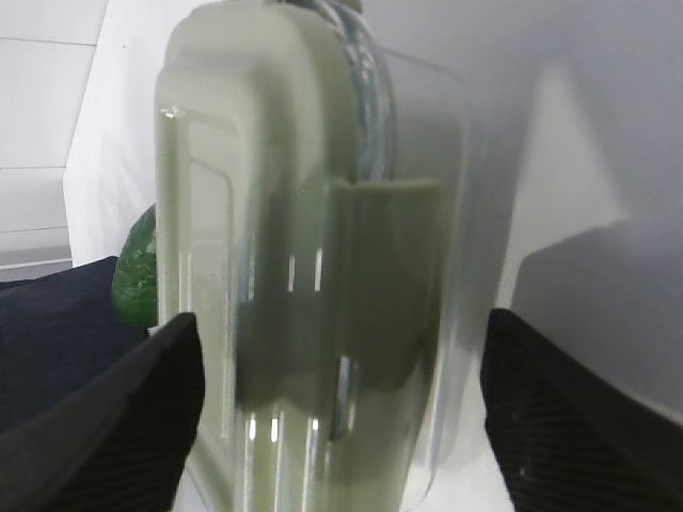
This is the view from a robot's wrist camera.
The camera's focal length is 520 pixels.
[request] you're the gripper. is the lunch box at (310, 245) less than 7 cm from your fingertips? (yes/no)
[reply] Yes.
